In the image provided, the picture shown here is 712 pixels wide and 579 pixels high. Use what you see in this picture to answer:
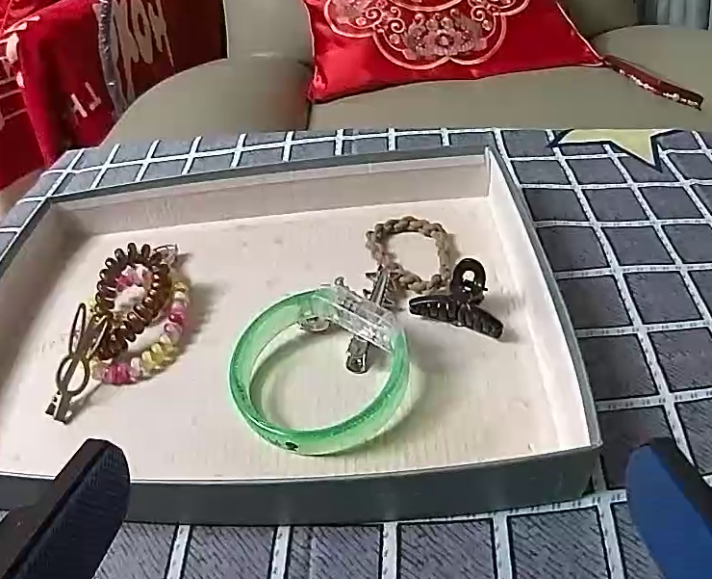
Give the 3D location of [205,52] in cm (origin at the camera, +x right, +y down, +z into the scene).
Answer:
(-34.7, -53.8, 124.9)

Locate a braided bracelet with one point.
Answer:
[411,245]

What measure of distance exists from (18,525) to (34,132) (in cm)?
90.6

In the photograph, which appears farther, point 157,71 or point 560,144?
point 157,71

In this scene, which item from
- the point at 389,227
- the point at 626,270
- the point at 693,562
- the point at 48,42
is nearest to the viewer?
the point at 693,562

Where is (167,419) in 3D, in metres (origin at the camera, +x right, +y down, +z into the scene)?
(-0.082, 0.057, 0.245)

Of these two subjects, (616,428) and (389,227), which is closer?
(616,428)

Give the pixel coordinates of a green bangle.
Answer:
(321,369)

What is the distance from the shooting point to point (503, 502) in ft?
0.64

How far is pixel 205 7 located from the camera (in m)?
1.23

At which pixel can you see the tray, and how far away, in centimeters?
[259,494], 18.7 centimeters

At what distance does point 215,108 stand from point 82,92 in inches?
10.81

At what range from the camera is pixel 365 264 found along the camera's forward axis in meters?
0.31

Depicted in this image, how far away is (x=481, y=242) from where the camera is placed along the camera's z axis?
31.8 centimetres

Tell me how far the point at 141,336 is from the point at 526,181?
0.25 m

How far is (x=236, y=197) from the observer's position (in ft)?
1.16

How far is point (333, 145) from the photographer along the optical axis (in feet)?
1.41

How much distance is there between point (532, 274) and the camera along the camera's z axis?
0.27 m

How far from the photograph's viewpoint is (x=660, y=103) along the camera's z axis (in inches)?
24.30

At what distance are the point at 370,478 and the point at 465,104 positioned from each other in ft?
1.95
